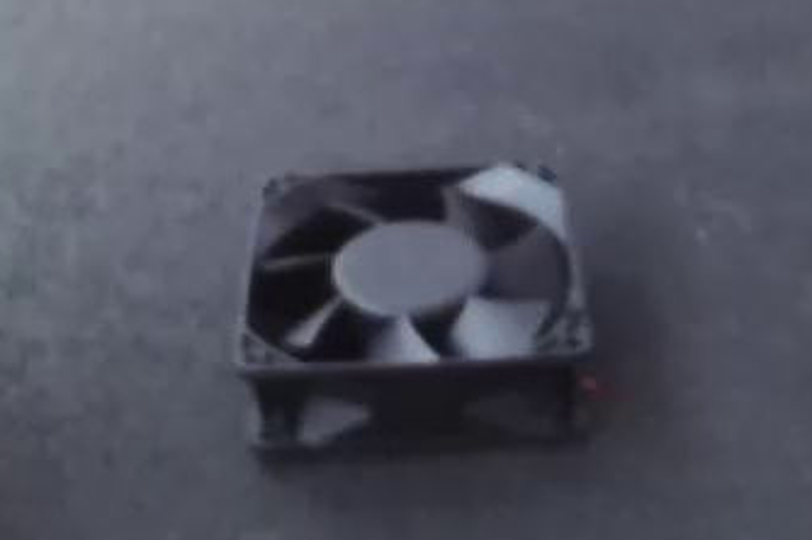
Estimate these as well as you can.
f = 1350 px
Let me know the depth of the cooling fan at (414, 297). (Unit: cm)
36.3cm

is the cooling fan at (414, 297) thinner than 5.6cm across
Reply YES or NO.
NO

